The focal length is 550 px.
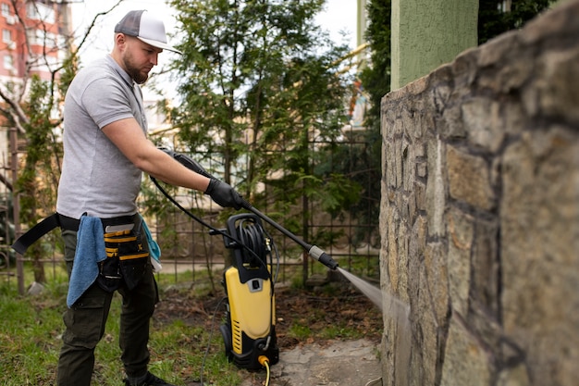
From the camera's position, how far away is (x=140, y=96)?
2.97 m

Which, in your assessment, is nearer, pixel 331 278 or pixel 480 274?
pixel 480 274

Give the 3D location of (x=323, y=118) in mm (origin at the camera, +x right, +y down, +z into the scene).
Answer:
(295, -655, 4777)

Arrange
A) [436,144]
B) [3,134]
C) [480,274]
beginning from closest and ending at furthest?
[480,274]
[436,144]
[3,134]

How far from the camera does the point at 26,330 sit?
4273 mm

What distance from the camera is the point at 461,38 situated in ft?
9.53

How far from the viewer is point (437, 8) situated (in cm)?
290

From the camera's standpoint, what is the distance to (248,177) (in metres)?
4.91

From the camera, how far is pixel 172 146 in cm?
518

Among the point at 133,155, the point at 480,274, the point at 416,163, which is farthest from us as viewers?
the point at 133,155

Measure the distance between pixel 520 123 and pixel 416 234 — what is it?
43.2 inches

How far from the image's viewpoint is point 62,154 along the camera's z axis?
17.0 ft

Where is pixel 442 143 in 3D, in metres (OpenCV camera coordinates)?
(0.48, -0.16, 1.70)

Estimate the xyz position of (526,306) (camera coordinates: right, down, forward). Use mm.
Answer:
(481, 231, 1107)

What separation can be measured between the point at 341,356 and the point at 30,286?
3.54m

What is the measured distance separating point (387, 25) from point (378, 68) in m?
0.40

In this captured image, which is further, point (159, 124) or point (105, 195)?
point (159, 124)

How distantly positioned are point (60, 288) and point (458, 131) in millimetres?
4715

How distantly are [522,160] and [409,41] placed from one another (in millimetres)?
2012

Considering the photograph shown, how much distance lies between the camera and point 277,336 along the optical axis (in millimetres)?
4082

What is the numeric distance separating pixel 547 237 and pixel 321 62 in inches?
161

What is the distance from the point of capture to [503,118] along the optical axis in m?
1.18

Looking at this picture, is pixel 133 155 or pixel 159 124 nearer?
pixel 133 155
